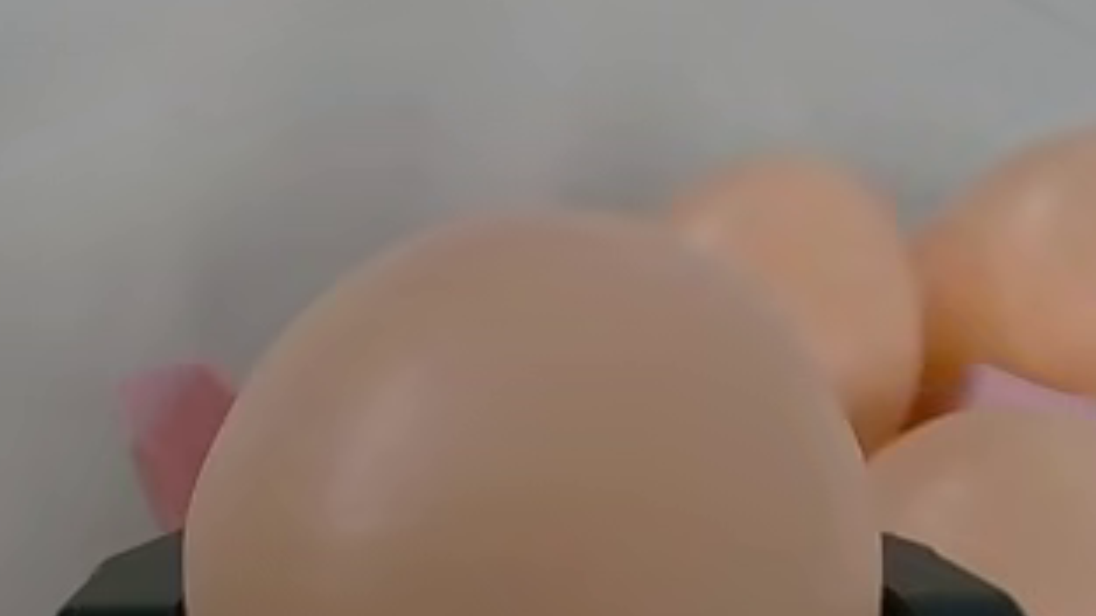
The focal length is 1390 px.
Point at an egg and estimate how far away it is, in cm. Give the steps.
Location: (537, 554)
Edge pixels: (187, 609), (877, 609)
Span in pixels = 877 - 187 = 690 px
Physical span ≈ 3.8 cm
Distance from the camera = focal length · physical span / span in pixels = 1390 · 3.8 / 690 = 7.7 cm
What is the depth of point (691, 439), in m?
0.074
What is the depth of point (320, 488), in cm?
7.3
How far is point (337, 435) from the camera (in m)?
0.074
